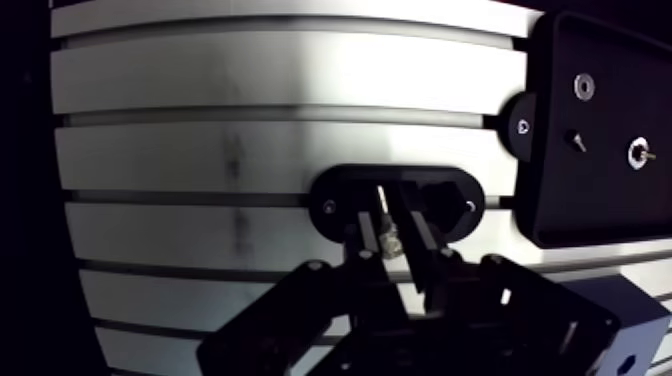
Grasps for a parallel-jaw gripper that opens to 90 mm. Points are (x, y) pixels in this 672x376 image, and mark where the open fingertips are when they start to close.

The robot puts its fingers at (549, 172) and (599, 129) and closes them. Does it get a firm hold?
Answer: Yes

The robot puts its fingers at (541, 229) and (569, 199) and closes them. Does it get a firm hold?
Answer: No

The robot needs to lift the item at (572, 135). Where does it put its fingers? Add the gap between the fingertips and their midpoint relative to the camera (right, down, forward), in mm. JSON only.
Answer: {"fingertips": [[558, 155], [585, 128]], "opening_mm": 29, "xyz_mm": [162, -33, 208]}

